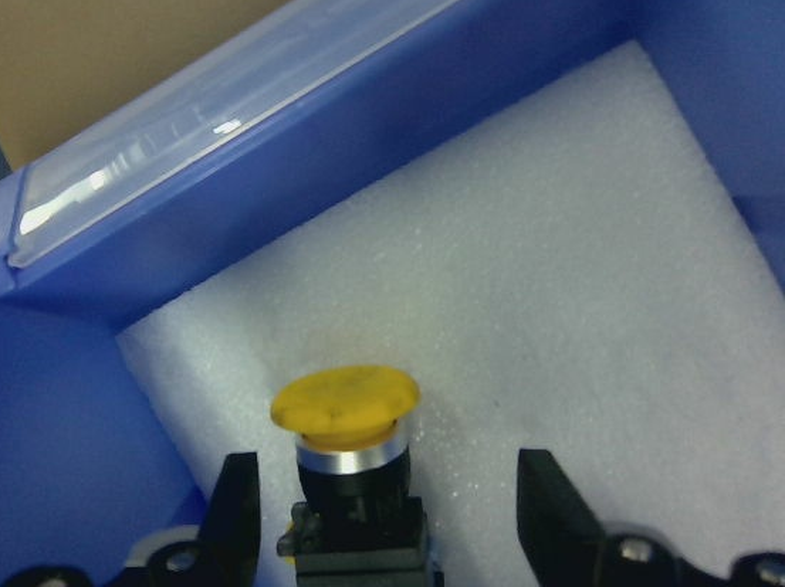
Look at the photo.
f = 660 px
[request] what sideways move puts the gripper in line with the yellow button at pixel [345, 409]?
[reply] Left: 0.4 inches.
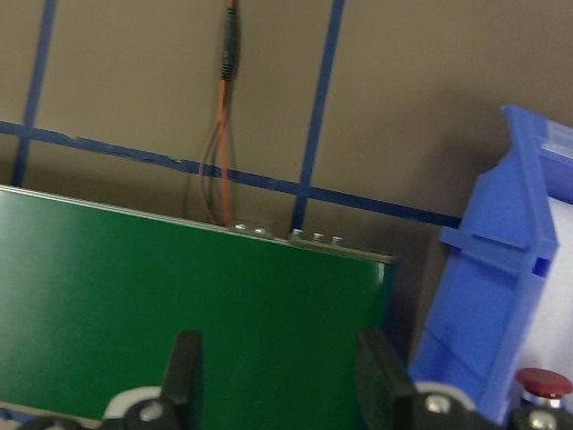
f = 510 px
[request] what sideways move puts the gripper in line with the blue bin at pixel [505, 245]?
[reply] Right: 6.4 inches.
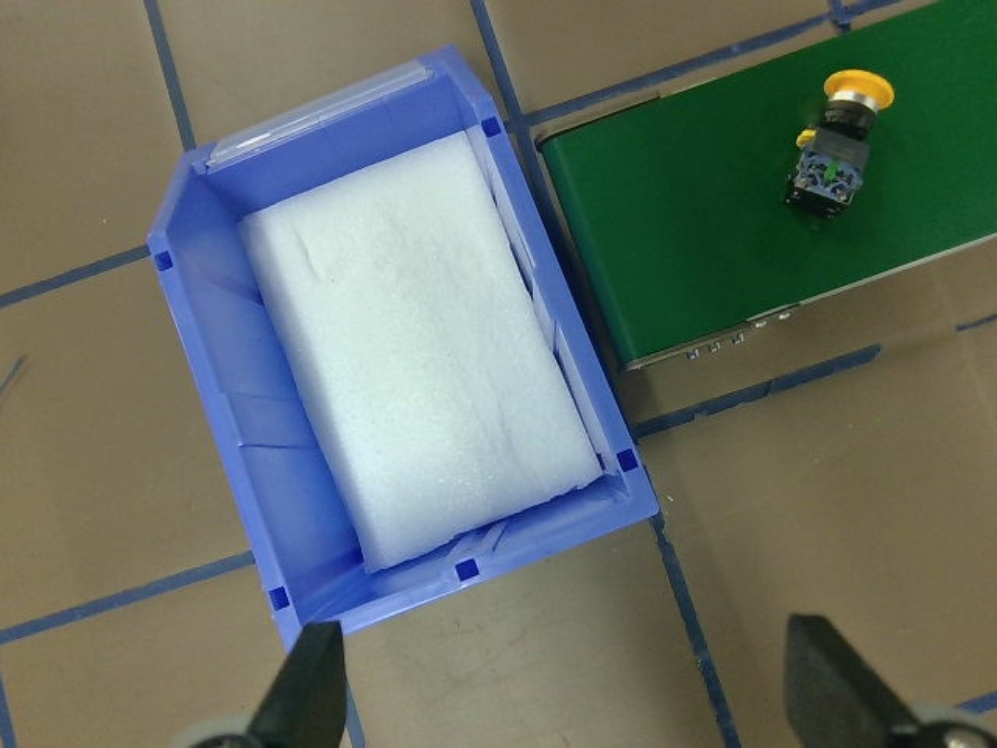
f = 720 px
[request] what sideways move puts the gripper in line with the green conveyor belt at pixel [670, 186]?
[reply] Right: 3.5 inches.
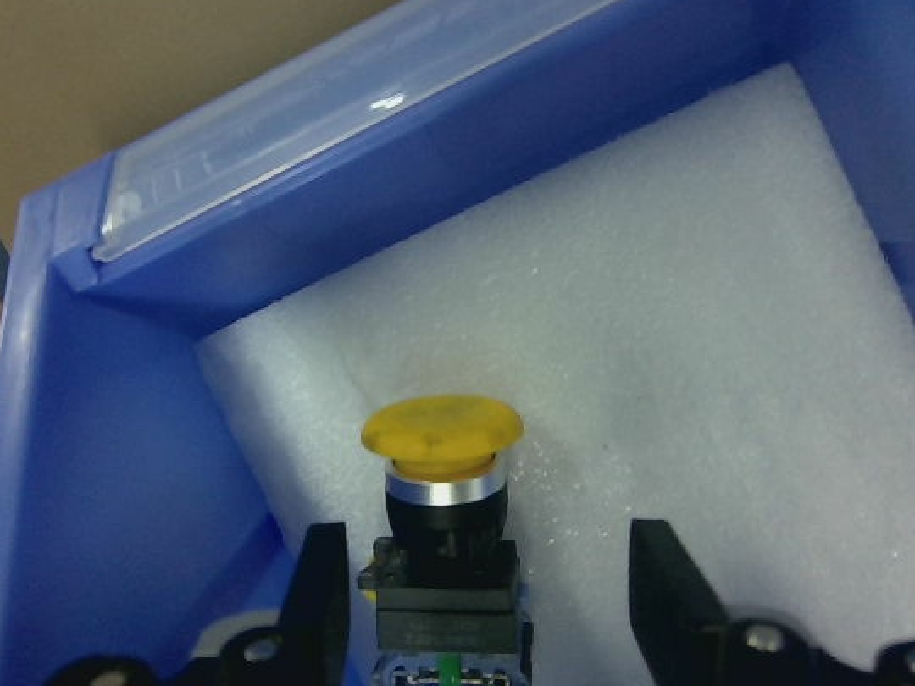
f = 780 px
[request] what sideways move puts the gripper in line with the blue bin at pixel [124, 529]?
[reply] Left: 3.0 inches.
